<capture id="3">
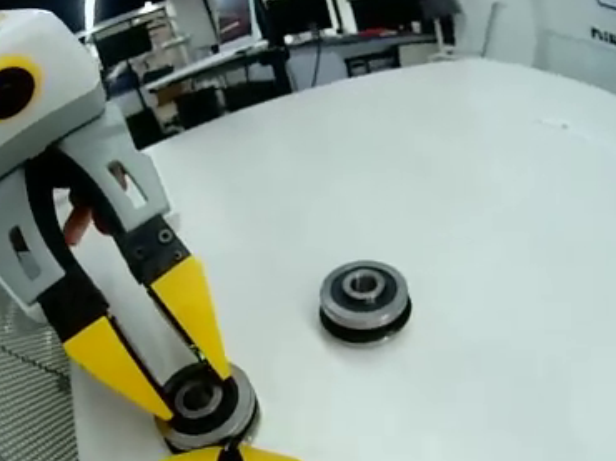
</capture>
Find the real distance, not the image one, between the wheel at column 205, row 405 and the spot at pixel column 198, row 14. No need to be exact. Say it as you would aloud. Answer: Four thousand nine hundred seventy-seven millimetres.
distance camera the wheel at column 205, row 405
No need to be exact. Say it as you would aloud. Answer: One hundred fifteen millimetres.
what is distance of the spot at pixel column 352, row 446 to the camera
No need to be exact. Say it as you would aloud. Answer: One hundred fourteen millimetres.
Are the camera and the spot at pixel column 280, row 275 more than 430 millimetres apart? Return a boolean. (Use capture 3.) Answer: False
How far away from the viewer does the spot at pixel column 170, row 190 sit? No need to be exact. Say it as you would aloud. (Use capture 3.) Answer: Three hundred forty-six millimetres.
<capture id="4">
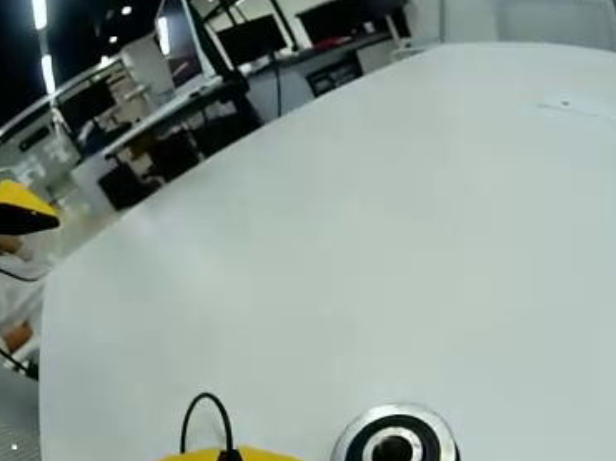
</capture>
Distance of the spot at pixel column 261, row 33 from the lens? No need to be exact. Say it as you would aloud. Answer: Two thousand three hundred seven millimetres.
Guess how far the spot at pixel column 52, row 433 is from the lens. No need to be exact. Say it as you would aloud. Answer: One hundred fifty-two millimetres.
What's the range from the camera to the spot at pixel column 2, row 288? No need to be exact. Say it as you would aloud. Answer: Six hundred sixty-eight millimetres.
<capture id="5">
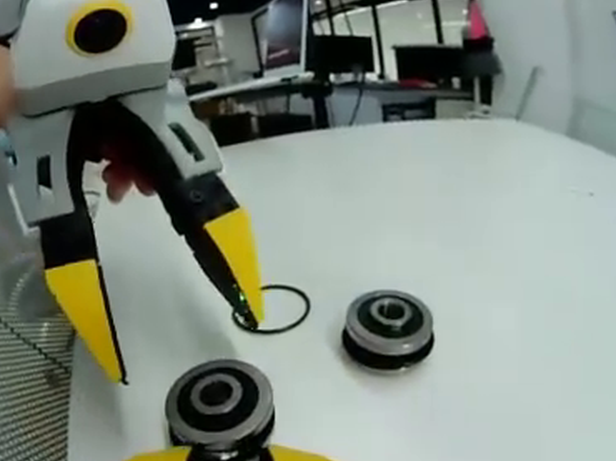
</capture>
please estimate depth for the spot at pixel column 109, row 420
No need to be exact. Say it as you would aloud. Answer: One hundred nineteen millimetres.
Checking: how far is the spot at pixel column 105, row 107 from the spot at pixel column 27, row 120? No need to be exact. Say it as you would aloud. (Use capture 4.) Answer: One thousand seven hundred seventeen millimetres.
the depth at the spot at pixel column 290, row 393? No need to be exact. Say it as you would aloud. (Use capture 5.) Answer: One hundred forty millimetres.
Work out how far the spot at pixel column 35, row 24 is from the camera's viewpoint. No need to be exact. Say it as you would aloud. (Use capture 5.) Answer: Ninety millimetres.
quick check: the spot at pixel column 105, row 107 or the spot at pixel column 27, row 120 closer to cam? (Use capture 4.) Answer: The spot at pixel column 105, row 107.
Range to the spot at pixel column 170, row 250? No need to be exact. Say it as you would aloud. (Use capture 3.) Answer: One hundred twenty-four millimetres.
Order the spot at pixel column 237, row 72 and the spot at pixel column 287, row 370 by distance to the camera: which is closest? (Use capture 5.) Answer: The spot at pixel column 287, row 370.
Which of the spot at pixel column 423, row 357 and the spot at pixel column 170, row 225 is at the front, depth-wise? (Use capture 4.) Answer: The spot at pixel column 423, row 357.
